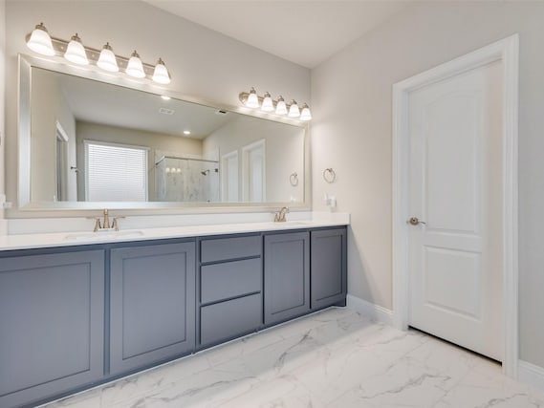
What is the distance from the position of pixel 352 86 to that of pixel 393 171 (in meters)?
0.95

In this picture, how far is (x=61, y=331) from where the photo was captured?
1330 millimetres

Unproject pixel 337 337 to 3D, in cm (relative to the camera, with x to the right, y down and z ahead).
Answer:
(49, 103, 212)

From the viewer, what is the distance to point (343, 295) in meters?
2.68

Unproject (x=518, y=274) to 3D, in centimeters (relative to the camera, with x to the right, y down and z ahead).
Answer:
(140, 40, 162)

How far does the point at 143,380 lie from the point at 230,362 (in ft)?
1.70

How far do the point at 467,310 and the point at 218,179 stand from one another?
2.10 metres

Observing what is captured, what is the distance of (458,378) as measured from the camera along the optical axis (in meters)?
1.65

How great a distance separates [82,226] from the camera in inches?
70.4

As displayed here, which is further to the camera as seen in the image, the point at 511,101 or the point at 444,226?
the point at 444,226

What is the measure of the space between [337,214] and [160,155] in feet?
5.72

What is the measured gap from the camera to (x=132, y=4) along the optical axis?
77.4 inches

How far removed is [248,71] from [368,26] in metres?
1.12

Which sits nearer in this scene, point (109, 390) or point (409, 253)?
point (109, 390)

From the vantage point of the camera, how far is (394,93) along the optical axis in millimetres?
2265

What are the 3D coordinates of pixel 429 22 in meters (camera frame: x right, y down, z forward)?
(1.14, -1.32, 2.05)

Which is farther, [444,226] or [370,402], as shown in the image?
[444,226]

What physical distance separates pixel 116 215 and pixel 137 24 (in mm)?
1428

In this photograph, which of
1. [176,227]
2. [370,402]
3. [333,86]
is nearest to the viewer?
[370,402]

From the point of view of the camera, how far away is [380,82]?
2389 millimetres

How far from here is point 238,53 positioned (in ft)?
8.37

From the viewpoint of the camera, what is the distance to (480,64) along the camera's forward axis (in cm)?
182

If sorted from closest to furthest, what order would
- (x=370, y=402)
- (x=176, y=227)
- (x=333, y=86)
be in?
(x=370, y=402) < (x=176, y=227) < (x=333, y=86)
